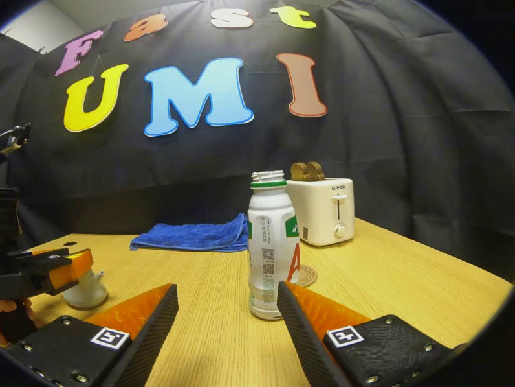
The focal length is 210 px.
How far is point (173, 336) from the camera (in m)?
0.185
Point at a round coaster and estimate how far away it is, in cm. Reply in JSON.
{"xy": [307, 275], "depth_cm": 30.8}
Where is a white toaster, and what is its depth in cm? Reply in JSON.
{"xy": [321, 198], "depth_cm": 41.7}
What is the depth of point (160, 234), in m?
0.575
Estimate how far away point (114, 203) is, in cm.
65.3
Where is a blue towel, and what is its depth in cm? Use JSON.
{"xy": [207, 236], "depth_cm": 53.3}
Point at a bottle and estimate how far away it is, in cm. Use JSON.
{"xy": [273, 220], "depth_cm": 19.4}
